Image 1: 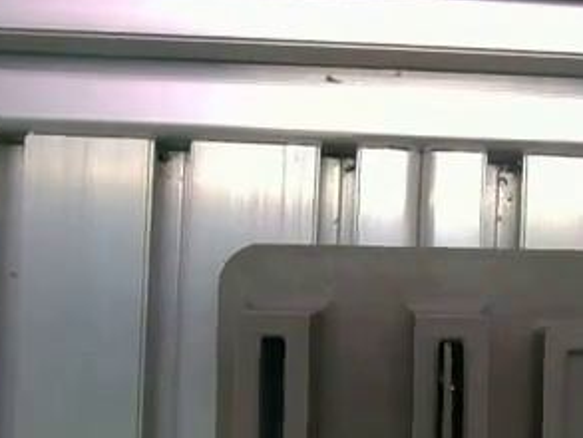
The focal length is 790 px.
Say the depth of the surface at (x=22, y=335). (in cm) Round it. 20 centimeters
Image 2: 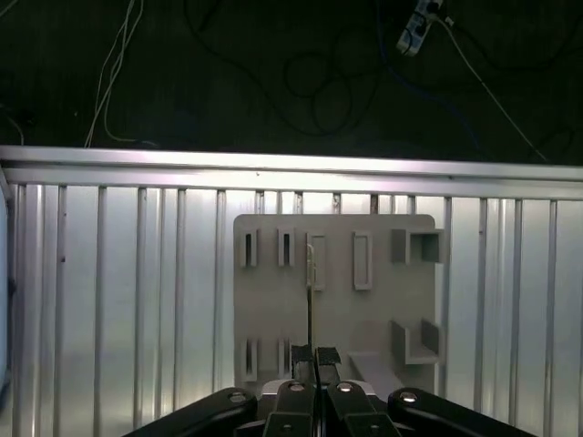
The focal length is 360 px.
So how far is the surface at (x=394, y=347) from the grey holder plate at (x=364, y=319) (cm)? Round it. 4 centimeters
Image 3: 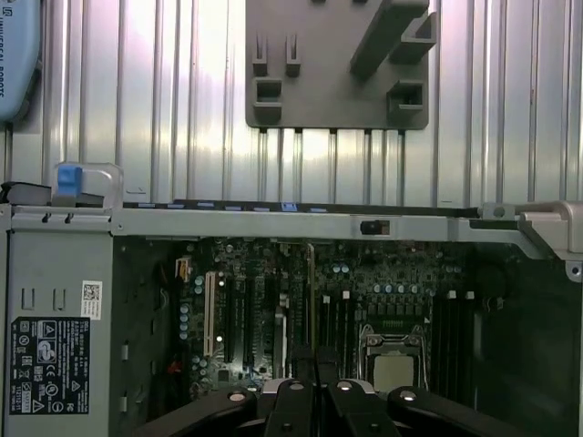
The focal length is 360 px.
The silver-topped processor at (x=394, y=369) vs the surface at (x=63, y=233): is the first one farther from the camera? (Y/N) Y
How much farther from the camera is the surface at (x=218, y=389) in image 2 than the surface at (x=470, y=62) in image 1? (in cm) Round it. 18 centimeters
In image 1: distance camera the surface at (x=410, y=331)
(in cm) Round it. 18 centimeters
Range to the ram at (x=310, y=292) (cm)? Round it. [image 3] 38 centimeters
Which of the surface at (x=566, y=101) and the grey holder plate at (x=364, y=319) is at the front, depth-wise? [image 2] the grey holder plate at (x=364, y=319)
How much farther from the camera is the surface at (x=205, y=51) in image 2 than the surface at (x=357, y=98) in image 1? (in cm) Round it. 99 centimeters
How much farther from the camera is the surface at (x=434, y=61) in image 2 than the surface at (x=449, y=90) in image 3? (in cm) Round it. 81 centimeters
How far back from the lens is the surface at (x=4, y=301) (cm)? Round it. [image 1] 20 centimeters
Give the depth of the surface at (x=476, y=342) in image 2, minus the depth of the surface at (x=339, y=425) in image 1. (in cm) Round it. 21 centimeters
